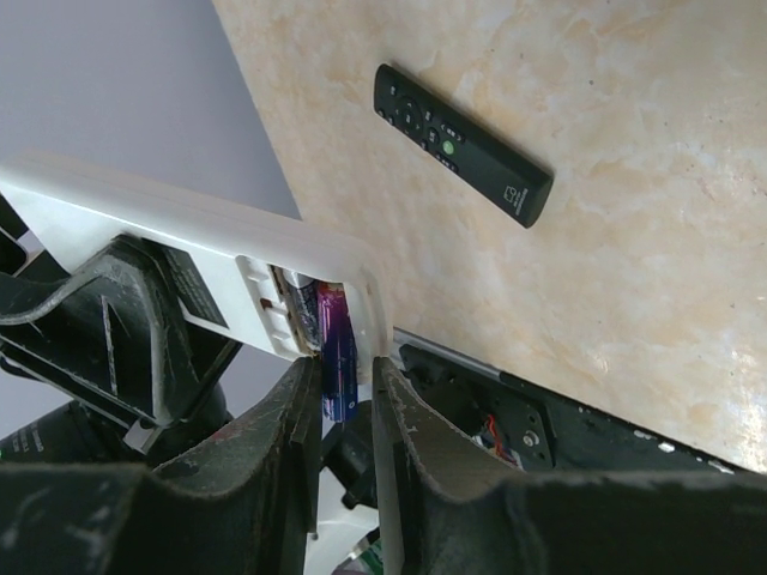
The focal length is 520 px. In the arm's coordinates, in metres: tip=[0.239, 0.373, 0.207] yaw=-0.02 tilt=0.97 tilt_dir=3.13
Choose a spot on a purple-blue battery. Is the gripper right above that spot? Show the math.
Purple-blue battery: pixel (338, 352)
Spot straight below the gripper: (713, 147)
Error right in the image: about 0.003 m
Error up in the image: about 0.013 m (as if seen from straight overhead; perspective puts the point's pixel below the landing spot)
Image right, in the arm's axes = (cos(yaw), sin(yaw)) = (cos(-0.02), sin(-0.02)) = (1.000, -0.020)
Image up, in the arm's axes = (-sin(yaw), cos(yaw)) = (0.020, 1.000)
Move = error right * image right + error up * image up = 0.003 * (1.000, -0.020) + 0.013 * (0.020, 1.000) = (0.003, 0.013) m
New position = tip + move = (0.239, 0.373) + (0.003, 0.013) = (0.242, 0.386) m
Distance to move = sqrt(0.003^2 + 0.013^2) = 0.013 m
Lined up (within 0.02 m)? 0.013 < 0.02, so yes
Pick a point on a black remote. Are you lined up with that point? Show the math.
Black remote: pixel (479, 158)
Spot straight below the gripper: (713, 147)
Error right in the image: about -0.110 m
Error up in the image: about -0.064 m
Image right, in the arm's axes = (cos(yaw), sin(yaw)) = (cos(-0.02), sin(-0.02)) = (1.000, -0.020)
Image up, in the arm's axes = (-sin(yaw), cos(yaw)) = (0.020, 1.000)
Move = error right * image right + error up * image up = -0.110 * (1.000, -0.020) + (-0.064) * (0.020, 1.000) = (-0.111, -0.062) m
New position = tip + move = (0.239, 0.373) + (-0.111, -0.062) = (0.128, 0.311) m
Distance to move = sqrt((-0.111)^2 + (-0.062)^2) = 0.127 m
Lined up (within 0.02 m)? 0.127 >= 0.02, so no
